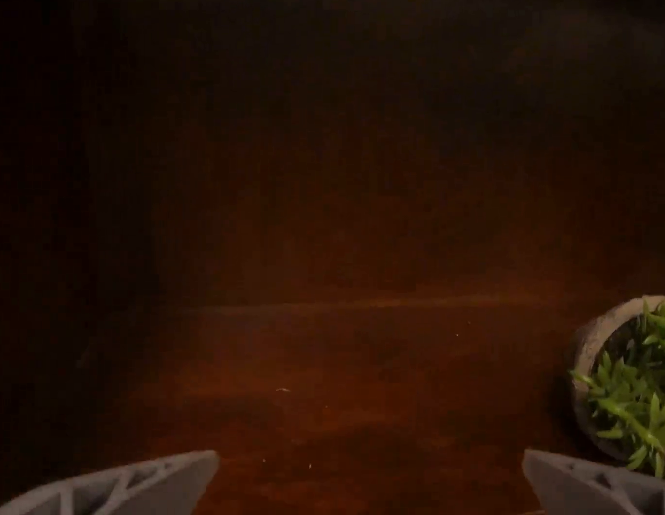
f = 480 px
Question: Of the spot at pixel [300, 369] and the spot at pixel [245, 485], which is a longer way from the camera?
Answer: spot at pixel [300, 369]

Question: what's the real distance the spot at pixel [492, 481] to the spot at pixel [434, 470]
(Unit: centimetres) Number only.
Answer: 3.2

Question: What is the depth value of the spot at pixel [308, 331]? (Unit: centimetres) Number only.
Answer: 40.8

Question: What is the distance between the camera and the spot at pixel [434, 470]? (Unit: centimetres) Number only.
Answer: 24.7

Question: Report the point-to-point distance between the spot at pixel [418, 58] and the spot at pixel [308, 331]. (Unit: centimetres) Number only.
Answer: 25.2

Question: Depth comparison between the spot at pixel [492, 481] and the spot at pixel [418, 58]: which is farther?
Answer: spot at pixel [418, 58]

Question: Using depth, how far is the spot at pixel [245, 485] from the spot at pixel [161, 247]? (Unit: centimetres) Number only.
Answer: 26.0

